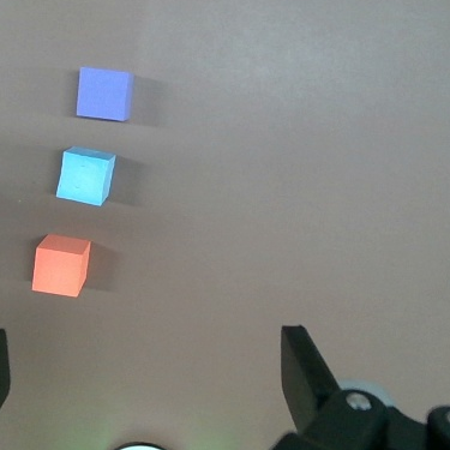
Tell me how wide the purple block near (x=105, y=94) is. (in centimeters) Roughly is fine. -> 7 centimeters.
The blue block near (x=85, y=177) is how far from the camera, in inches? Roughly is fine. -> 23 inches.
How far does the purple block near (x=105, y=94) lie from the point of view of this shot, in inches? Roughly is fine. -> 23 inches.
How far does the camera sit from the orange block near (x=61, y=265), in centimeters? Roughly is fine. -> 61 centimeters.
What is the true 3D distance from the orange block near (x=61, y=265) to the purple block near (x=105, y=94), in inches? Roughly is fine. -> 9 inches.
